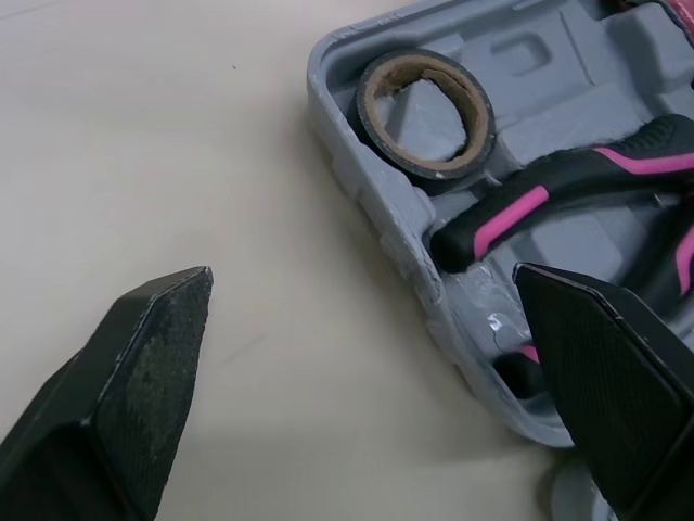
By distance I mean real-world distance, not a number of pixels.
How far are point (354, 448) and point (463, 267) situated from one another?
53 millimetres

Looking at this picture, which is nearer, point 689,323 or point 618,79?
point 689,323

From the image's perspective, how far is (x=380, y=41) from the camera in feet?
0.409

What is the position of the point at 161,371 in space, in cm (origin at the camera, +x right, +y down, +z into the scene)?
(-3.1, 1.9, 7.0)

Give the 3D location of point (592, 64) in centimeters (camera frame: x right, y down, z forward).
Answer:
(8.5, -6.8, 14.5)

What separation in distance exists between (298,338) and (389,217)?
39mm

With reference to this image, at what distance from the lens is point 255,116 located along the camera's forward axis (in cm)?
12.5

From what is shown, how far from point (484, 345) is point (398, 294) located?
0.026 m

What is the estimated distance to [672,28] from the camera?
150 mm

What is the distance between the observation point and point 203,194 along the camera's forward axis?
11.7 centimetres

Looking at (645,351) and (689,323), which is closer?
(645,351)

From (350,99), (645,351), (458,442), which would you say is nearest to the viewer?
(645,351)

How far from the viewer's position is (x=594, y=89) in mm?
142

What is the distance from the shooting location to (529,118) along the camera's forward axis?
13.2 cm

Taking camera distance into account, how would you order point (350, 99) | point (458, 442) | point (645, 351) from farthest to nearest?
point (350, 99) > point (458, 442) > point (645, 351)

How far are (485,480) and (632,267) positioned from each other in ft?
0.252

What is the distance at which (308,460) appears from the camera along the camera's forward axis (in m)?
0.101

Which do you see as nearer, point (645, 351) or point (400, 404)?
point (645, 351)

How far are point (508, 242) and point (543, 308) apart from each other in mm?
36

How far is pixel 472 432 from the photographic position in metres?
0.107

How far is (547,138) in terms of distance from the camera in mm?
130

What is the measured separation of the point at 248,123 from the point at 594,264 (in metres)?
0.110

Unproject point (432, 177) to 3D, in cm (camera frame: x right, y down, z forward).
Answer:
(2.3, -2.3, 11.6)
